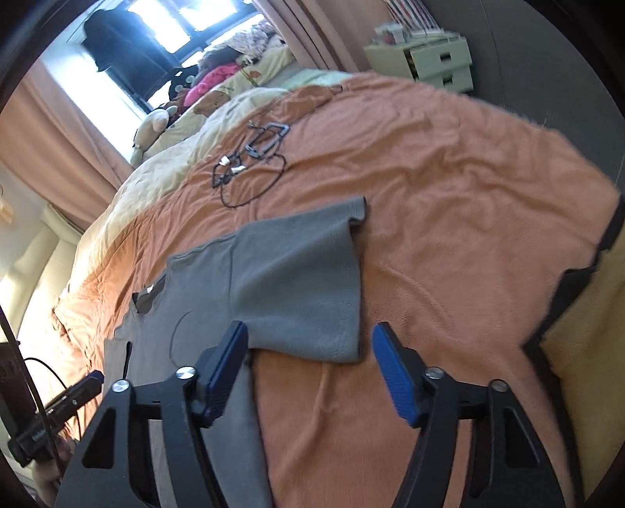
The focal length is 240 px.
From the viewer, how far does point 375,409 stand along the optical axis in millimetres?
154

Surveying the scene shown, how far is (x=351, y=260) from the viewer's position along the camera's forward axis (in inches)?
8.70

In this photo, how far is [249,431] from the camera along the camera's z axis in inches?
7.22

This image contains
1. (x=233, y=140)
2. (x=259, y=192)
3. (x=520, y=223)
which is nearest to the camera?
(x=520, y=223)

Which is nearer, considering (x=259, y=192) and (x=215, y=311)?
(x=215, y=311)

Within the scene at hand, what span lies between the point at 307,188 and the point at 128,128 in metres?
1.749

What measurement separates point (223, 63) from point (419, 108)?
130.1 centimetres

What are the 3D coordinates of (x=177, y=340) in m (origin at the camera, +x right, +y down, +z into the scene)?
(-0.199, 0.113, 0.315)

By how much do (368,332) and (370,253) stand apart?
0.243 ft

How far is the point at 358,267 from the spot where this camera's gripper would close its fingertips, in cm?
10.1

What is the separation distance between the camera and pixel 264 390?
0.203m

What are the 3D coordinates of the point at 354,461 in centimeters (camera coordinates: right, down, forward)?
(3.1, 14.6, 13.7)

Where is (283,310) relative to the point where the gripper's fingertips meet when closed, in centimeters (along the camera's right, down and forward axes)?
(-2.9, 0.8, 10.4)

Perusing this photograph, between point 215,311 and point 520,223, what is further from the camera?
point 215,311

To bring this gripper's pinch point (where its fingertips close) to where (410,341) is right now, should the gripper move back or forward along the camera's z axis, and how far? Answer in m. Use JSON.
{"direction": "forward", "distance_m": 0.039}

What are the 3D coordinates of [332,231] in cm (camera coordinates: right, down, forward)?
(2.0, -3.2, 24.4)

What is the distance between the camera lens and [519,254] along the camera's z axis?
14.9 cm

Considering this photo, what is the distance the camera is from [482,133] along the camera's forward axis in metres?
0.217

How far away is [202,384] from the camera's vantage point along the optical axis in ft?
0.224

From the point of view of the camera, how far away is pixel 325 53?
2.833ft

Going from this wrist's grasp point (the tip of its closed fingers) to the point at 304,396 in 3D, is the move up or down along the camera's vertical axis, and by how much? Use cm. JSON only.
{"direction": "down", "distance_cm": 7.4}

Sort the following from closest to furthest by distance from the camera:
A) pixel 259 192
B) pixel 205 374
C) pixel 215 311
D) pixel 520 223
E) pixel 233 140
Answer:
1. pixel 205 374
2. pixel 520 223
3. pixel 215 311
4. pixel 259 192
5. pixel 233 140

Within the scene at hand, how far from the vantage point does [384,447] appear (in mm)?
134

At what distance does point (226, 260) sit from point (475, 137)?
1.238 ft

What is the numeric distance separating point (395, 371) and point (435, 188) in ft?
0.677

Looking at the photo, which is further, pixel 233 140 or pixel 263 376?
pixel 233 140

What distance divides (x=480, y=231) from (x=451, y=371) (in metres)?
0.122
